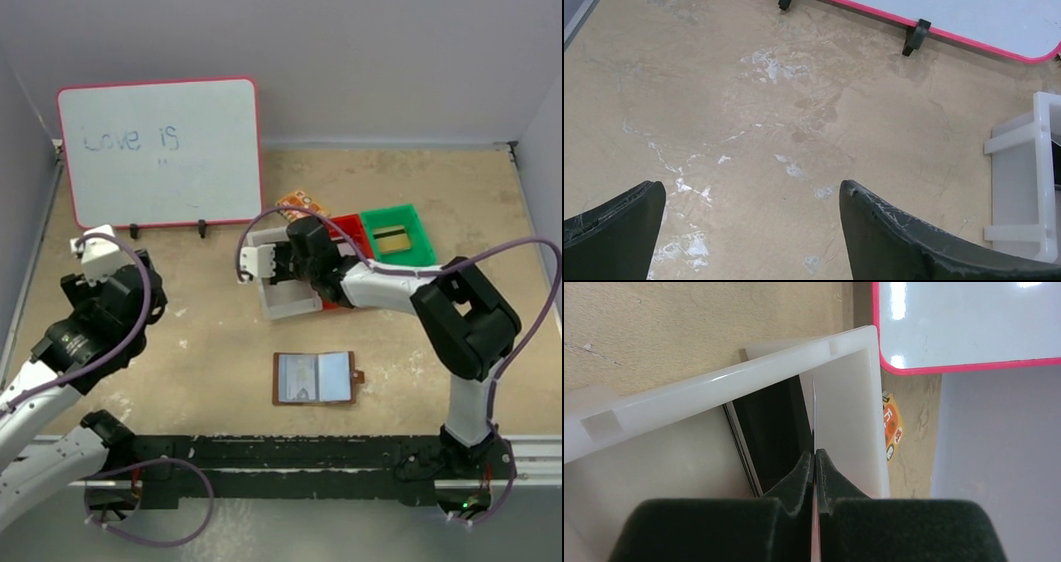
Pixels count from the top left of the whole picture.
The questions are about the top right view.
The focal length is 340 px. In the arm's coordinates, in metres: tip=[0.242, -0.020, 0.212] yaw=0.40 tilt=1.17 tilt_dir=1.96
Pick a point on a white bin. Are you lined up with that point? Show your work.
White bin: at (1018, 175)
Spot straight below the gripper: (751, 222)
Gap right in the picture ≈ 0.246 m
Gap up in the picture ≈ 0.039 m
Picture right, in the arm's axes = (cos(yaw), sin(yaw)) = (cos(0.40), sin(0.40)) = (0.921, 0.389)
Picture up, in the arm's axes = (-sin(yaw), cos(yaw)) = (-0.389, 0.921)
Move = gap right × picture right + gap up × picture up = 0.246 × (0.921, 0.389) + 0.039 × (-0.389, 0.921) = (0.211, 0.132) m
Target = tip + move = (0.242, -0.020) + (0.211, 0.132) = (0.453, 0.112) m
Distance to move = √(0.211² + 0.132²) = 0.249 m
Lined up (within 0.02 m)? 0.249 ≥ 0.02, so no
